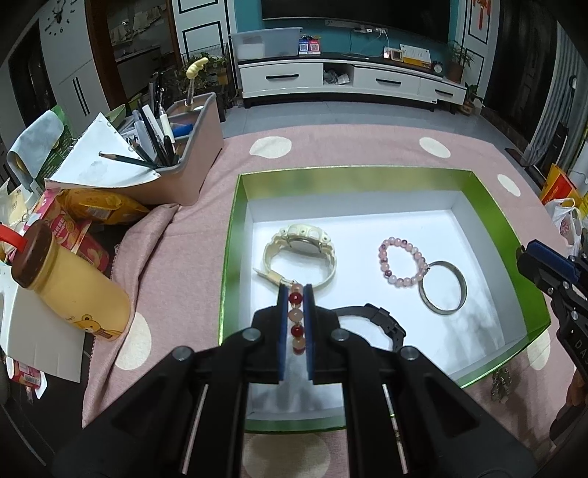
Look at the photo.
How much deeper does the point at (343, 253) sit in the image than the point at (313, 330)?
(A) 15 millimeters
(B) 69 millimeters
(C) 32 millimeters
(D) 151 millimeters

(D)

Work out how far the point at (312, 246) is from the camera's viewpoint.
(A) 208 millimeters
(B) 319 millimeters
(C) 489 millimeters
(D) 749 millimeters

(A)

Is it more than 270 millimeters from the camera to the point at (248, 134)?
(A) No
(B) Yes

(B)

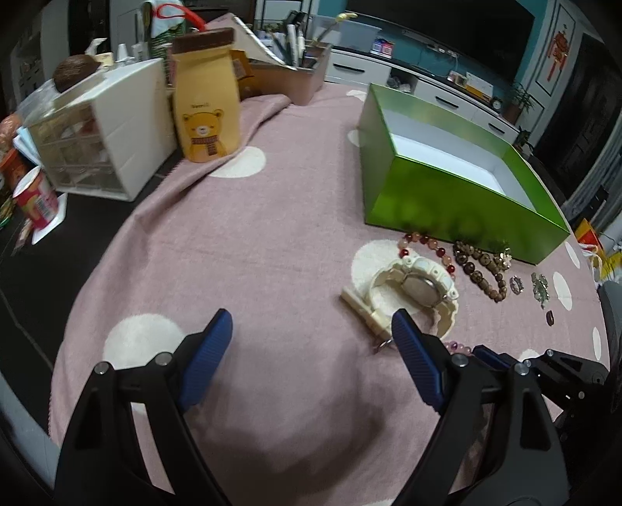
How much deeper does the point at (248, 367) sit in the image than the point at (397, 344)?
(A) 22 millimeters
(B) 54 millimeters
(C) 34 millimeters

(A)

Work out how far the point at (339, 271) is from the camera's viewpoint.
(A) 177 millimeters
(B) 308 millimeters
(C) 535 millimeters
(D) 930 millimeters

(A)

Is it more than 450 millimeters from the camera to the point at (192, 120)?
(A) No
(B) Yes

(A)

